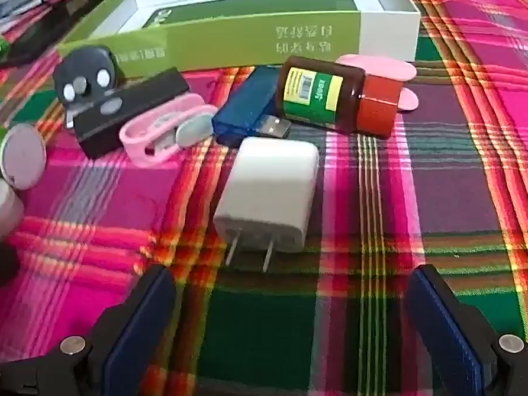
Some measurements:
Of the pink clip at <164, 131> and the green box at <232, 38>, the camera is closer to the pink clip.
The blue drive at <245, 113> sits 16.9 centimeters from the camera.
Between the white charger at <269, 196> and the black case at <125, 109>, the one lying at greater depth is the black case.
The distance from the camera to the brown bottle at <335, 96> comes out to 15.6 centimeters.
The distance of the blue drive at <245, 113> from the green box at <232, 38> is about 6.6 centimeters.
